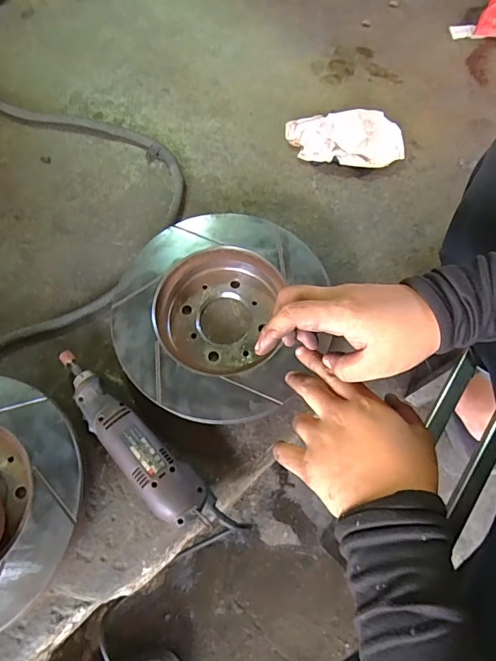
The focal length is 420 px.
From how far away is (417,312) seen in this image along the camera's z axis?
293mm

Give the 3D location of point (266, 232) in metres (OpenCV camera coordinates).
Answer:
(0.023, -0.122, 0.518)

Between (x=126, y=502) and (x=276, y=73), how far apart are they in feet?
2.160

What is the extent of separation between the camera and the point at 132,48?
2.318 feet

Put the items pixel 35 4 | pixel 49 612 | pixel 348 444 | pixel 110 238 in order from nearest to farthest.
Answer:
pixel 348 444
pixel 49 612
pixel 110 238
pixel 35 4

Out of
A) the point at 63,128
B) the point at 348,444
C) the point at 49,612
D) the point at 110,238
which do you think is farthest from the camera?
the point at 63,128

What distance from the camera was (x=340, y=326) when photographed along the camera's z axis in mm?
292

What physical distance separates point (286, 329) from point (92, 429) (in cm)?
27.0

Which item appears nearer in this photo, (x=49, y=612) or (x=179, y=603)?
(x=49, y=612)

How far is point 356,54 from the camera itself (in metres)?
0.673

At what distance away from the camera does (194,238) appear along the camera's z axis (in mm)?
515

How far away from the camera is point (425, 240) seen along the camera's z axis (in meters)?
0.555

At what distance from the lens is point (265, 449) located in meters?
0.479

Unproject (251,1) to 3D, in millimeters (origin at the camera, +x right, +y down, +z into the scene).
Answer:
(7, -584, 729)

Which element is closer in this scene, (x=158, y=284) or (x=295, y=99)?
(x=158, y=284)

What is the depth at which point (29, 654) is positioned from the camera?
16.63 inches

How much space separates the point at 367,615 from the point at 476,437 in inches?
19.62

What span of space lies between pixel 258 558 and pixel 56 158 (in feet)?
2.229

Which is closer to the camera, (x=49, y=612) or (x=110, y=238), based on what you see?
(x=49, y=612)

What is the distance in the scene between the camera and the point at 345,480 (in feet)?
0.941

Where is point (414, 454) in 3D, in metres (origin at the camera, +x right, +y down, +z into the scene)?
(0.113, 0.084, 0.289)

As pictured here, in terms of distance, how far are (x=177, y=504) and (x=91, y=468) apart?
0.117 m

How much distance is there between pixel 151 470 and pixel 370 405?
0.773 ft
